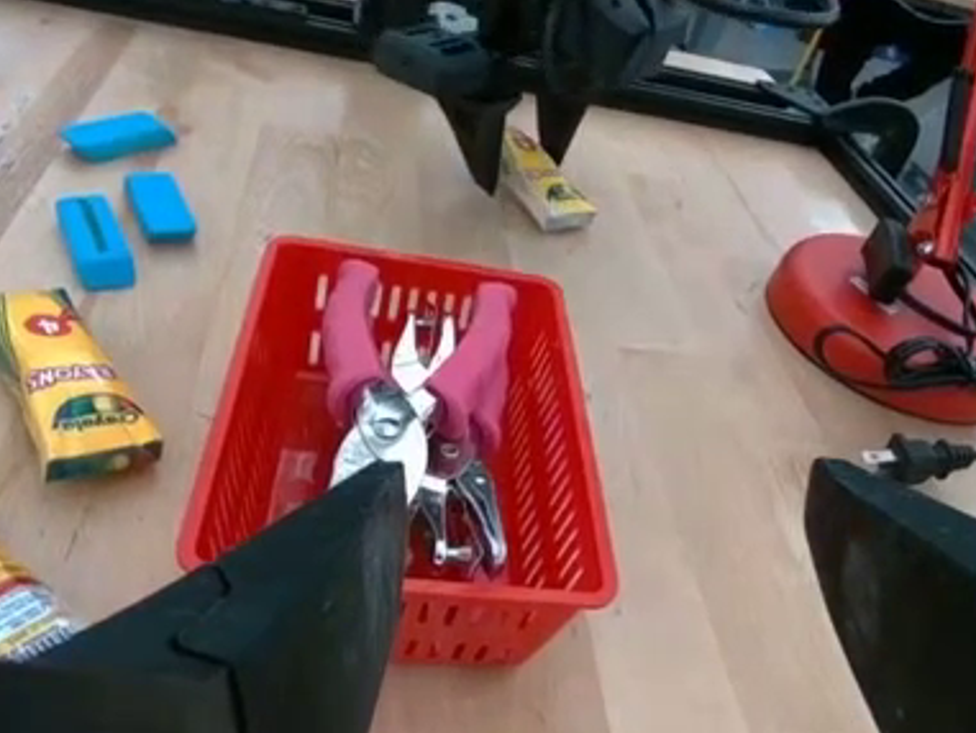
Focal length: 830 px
Q1. If you covered the right half of this photo with your hand, would most of the small blue rectangular block at [98, 247] still be visible?
A1. yes

Q2. Compared with panning left, does panning the camera right carry more or less chance of the yellow packet at [93, 431] blocking the middle of the view?
A2. less

Q3. If the camera pans right, will the yellow packet at [93, 431] drift toward the middle of the frame?
A3. no

